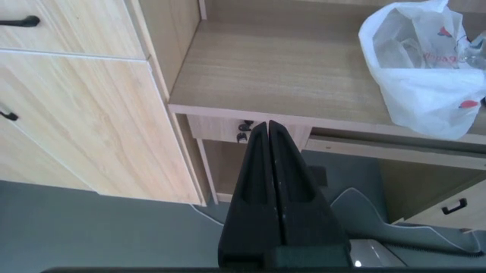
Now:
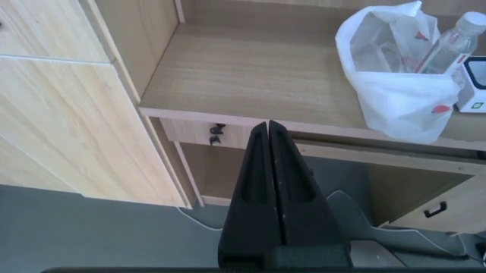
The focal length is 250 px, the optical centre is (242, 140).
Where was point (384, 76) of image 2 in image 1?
[412, 72]
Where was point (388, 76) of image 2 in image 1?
[416, 72]
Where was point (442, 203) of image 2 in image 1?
[461, 200]
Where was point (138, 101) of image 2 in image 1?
[167, 98]
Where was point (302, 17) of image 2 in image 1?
[321, 14]
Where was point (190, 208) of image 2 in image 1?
[205, 205]
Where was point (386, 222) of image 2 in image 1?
[401, 219]
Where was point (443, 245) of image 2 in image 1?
[457, 242]
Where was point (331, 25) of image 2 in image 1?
[351, 22]
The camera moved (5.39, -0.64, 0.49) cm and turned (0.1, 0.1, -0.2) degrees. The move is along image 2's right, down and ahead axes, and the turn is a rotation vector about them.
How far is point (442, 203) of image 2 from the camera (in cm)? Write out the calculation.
In image 1: (461, 200)
Lens distortion: small
Without the rotation = (461, 200) rotated by (-0.1, -0.1, 0.2) degrees = (460, 201)
Shift in x = 460 - 442 = 18 px
Pixels from centre = 460 - 242 = 218 px
Depth = (focal length * move right - pixels from centre * move ahead) / shift = (250 * 5.39 - 218 * 0.49) / 18 = (1347.5 - 106.82) / 18 = 1240.68 / 18 = 68.9 cm
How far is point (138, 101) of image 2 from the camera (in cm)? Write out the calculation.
In image 1: (167, 98)
Lens distortion: small
Without the rotation = (167, 98) rotated by (-0.1, -0.1, 0.2) degrees = (167, 98)
Shift in x = 167 - 138 = 29 px
Pixels from centre = 167 - 242 = -75 px
Depth = (focal length * move right - pixels from centre * move ahead) / shift = (250 * 5.39 - (-75) * 0.49) / 29 = (1347.5 - (-36.75)) / 29 = 1384.25 / 29 = 47.7 cm
